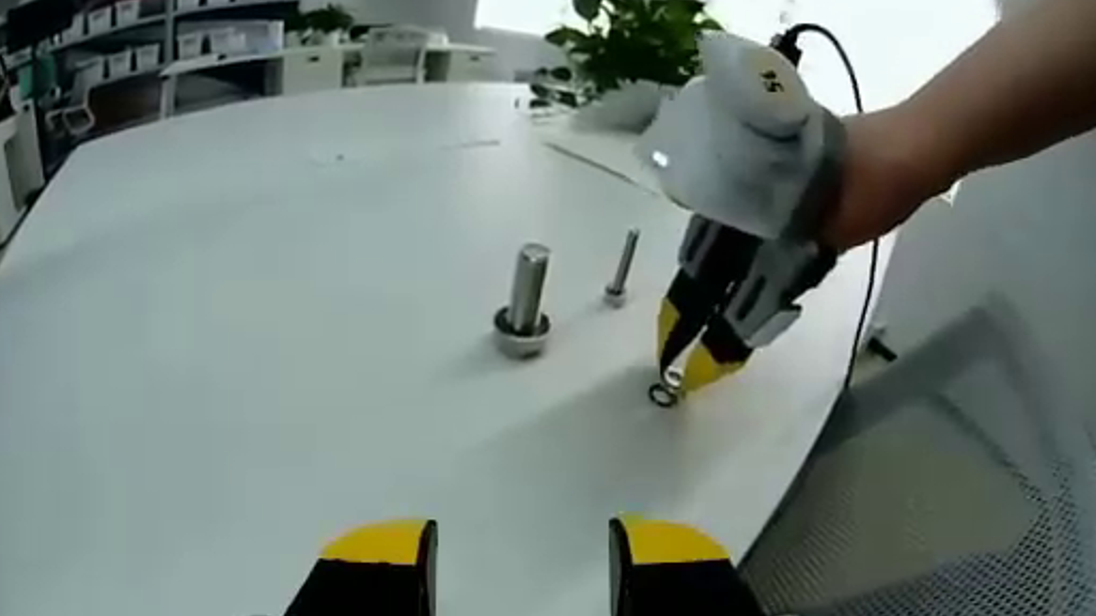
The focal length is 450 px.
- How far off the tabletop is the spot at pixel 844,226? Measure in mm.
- It's 145 mm up.
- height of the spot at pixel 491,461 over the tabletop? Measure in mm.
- Its height is 0 mm.
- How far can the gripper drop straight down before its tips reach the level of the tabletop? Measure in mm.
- The drop is 72 mm.
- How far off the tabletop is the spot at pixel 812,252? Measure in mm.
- Its height is 128 mm.
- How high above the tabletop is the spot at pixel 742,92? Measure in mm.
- Its height is 184 mm.
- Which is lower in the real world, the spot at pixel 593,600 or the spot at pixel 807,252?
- It's the spot at pixel 593,600.
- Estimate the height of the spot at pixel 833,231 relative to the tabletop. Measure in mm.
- Its height is 140 mm.
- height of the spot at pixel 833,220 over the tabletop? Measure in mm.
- It's 145 mm up.
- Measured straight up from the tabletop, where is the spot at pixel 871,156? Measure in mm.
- It's 181 mm up.
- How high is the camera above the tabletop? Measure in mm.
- It's 187 mm up.
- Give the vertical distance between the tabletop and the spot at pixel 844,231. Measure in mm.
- Its height is 142 mm.
